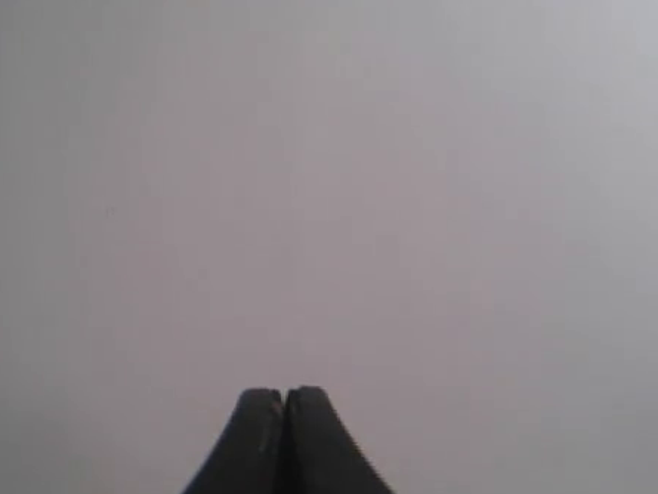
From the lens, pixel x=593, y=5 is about 67.8 cm away.
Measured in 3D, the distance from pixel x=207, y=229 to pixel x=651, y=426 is 43.6 cm.
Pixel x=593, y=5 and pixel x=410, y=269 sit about 28.9 cm from each other.
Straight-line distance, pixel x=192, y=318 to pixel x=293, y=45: 27.0 cm.
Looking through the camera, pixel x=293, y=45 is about 67.2 cm away.
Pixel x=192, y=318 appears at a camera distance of 66.5 cm.
